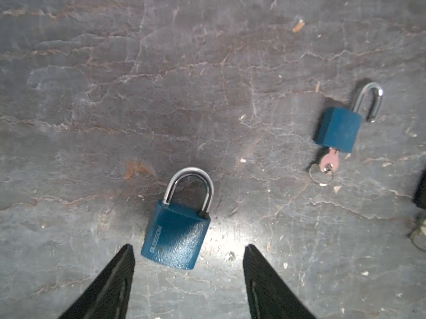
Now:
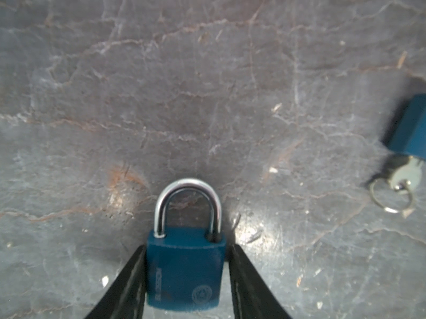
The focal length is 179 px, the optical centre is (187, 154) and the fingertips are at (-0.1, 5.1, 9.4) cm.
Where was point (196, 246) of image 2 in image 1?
[191, 216]
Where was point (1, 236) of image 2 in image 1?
[38, 218]
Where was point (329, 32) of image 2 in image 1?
[271, 70]
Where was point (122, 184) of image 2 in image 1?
[135, 173]
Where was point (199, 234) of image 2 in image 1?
[192, 211]
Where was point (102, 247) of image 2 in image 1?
[118, 224]
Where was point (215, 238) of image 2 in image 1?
[204, 215]
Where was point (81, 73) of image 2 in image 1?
[109, 95]
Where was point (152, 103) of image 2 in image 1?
[158, 115]
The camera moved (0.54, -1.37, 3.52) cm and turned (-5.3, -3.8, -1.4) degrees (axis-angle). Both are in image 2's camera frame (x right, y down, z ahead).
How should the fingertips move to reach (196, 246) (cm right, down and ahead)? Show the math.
Match in image 1: (191, 216)
Lens distortion: small
With the camera's turn undone = (191, 216) rotated by (5.3, 3.8, 1.4) degrees = (201, 198)
Parallax in y = 198 - 246 = -48 px
Pixels from centre = 198 - 154 = 44 px
Depth = (focal length × move down - pixels from centre × move ahead) / parallax = (179 × (-1.37) - 44 × 3.52) / (-48) = (-245.23 - 154.88) / (-48) = -400.11 / (-48) = 8.3 cm
Right of the camera ≈ 0.4 cm
Down from the camera ≈ 4.1 cm
From the fingertips = (right, down, depth) - fingertips = (0.4, 4.1, 8.3) - (-0.1, 5.1, 9.4) = (0.5, -1.0, -1.1) cm
Between the fingers? maybe
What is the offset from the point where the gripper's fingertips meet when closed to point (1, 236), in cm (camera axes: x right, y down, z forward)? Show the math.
Match in image 1: (38, 218)
Lens distortion: small
With the camera's turn undone = (38, 218) rotated by (5.3, 3.8, 1.4) degrees = (59, 194)
Parallax in x = 59 - 1 = 58 px
Pixels from centre = 59 - 187 = -128 px
Depth = (focal length × move right - pixels from centre × move ahead) / parallax = (179 × 0.54 - (-128) × 3.52) / 58 = (96.66 - (-450.56)) / 58 = 547.22 / 58 = 9.4 cm
Right of the camera ≈ -9.7 cm
Down from the camera ≈ 4.1 cm
From the fingertips = (right, down, depth) - fingertips = (-9.7, 4.1, 9.4) - (-0.1, 5.1, 9.4) = (-9.6, -1.0, 0.0) cm
Between the fingers? no
